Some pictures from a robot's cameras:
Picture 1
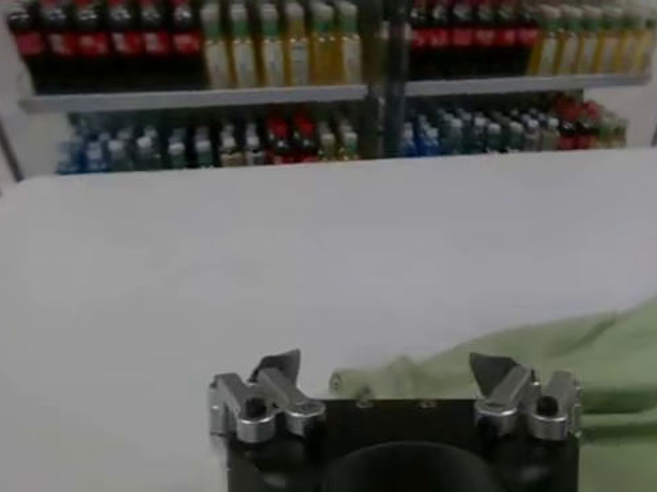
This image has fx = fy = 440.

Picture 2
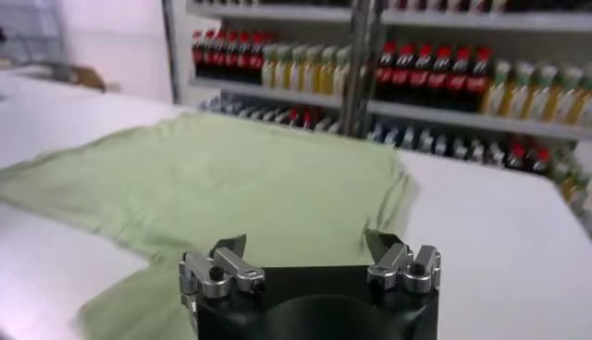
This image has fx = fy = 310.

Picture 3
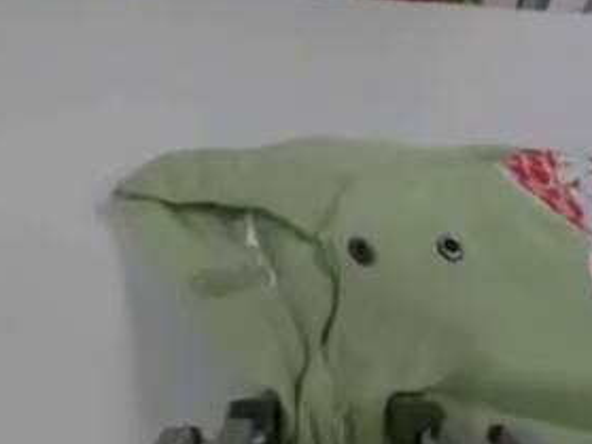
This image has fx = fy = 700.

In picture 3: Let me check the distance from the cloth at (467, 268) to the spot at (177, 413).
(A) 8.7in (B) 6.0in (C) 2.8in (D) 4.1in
(B) 6.0in
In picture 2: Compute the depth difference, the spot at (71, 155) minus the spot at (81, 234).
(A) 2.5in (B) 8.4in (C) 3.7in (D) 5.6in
(D) 5.6in
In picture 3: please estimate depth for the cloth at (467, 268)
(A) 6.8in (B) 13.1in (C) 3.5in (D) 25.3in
(B) 13.1in
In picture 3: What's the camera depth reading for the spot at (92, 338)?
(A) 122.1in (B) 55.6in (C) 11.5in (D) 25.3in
(C) 11.5in
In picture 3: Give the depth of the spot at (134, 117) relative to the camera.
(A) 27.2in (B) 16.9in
(B) 16.9in
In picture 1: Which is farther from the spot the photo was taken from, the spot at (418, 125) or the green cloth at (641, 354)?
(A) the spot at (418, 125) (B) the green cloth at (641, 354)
(A) the spot at (418, 125)
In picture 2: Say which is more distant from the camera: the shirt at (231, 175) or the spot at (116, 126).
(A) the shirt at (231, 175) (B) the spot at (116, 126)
(B) the spot at (116, 126)
